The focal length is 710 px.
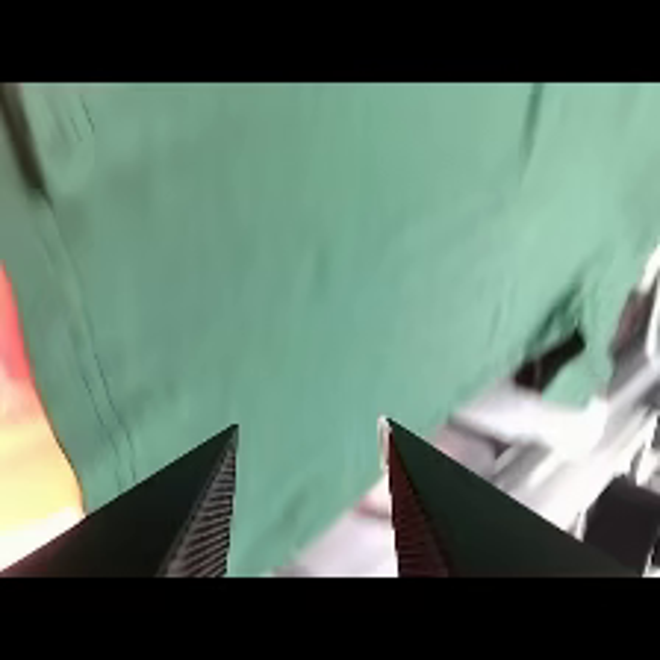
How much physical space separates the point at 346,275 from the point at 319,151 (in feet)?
0.228

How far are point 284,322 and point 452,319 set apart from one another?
0.161 metres

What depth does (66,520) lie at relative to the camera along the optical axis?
28.4cm

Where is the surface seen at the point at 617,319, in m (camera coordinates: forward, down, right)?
(0.717, -0.021, 0.313)

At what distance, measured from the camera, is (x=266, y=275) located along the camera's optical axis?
0.321 metres

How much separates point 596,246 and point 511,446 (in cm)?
18.8

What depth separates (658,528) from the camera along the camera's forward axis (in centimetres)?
76.0

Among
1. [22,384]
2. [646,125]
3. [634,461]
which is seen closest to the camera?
[22,384]

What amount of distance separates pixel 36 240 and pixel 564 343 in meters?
0.499

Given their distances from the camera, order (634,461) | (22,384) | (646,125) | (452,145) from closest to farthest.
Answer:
(22,384)
(452,145)
(646,125)
(634,461)

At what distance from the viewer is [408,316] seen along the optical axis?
1.377 ft

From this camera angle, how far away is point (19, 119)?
21.8 centimetres

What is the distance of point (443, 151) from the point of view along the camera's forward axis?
0.390 m

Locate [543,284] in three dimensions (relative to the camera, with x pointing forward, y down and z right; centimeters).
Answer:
(54.8, -4.4, 18.2)

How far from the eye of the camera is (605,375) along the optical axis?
2.415 ft

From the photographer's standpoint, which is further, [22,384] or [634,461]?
[634,461]

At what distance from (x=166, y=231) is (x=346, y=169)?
10.5 centimetres

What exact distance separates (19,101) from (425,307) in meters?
0.273

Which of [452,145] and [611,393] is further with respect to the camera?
[611,393]

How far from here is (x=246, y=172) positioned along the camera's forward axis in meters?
0.292

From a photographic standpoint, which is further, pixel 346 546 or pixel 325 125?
pixel 346 546

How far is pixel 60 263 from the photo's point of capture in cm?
24.4

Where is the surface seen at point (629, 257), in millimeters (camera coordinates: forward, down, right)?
(670, -79, 304)
